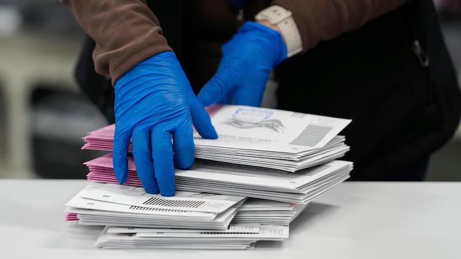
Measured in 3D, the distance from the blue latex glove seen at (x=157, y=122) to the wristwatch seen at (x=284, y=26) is 11 inches.
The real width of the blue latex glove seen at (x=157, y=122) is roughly 4 inches.
